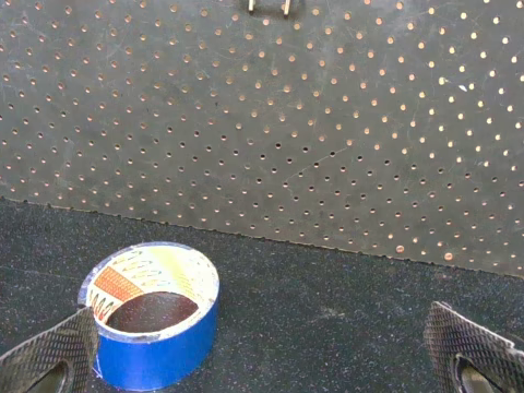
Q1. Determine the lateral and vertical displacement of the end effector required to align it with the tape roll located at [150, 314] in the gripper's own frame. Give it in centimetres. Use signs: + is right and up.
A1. (-9.0, -13.7)

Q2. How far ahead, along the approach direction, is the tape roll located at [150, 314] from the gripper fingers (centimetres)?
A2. 12.8

